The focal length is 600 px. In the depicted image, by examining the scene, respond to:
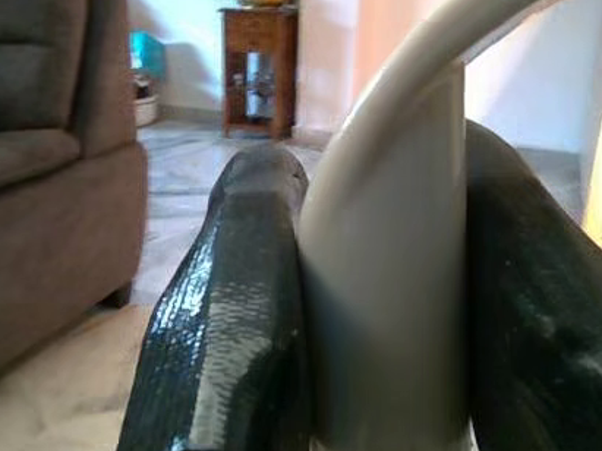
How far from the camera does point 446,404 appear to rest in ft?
0.238

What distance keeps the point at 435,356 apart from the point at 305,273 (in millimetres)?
18

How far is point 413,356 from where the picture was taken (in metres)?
0.069

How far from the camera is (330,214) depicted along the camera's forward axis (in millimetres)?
65

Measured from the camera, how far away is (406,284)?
2.58 inches

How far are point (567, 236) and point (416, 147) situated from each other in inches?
0.75

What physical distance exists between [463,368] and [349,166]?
0.029m

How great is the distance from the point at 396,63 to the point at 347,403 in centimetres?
4.1

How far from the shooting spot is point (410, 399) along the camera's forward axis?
0.234ft

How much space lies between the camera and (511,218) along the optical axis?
0.217 ft

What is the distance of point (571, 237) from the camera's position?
6.3 centimetres

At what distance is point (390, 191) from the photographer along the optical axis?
0.062 meters

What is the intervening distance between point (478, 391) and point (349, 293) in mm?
19

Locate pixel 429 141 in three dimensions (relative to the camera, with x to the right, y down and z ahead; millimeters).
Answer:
(13, -9, 61)

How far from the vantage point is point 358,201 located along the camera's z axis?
6.3 centimetres

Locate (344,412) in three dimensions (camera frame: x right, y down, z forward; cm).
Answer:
(0.5, 2.3, 7.4)

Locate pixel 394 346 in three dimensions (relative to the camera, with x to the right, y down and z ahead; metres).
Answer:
(0.011, 0.014, 0.068)
